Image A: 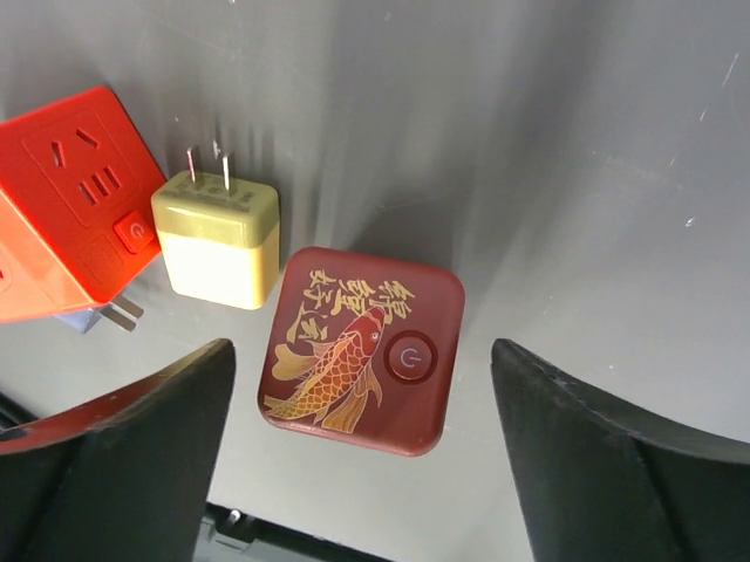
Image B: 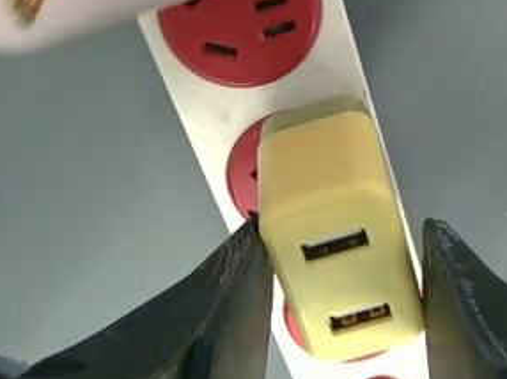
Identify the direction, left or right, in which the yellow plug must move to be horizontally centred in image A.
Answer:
Right.
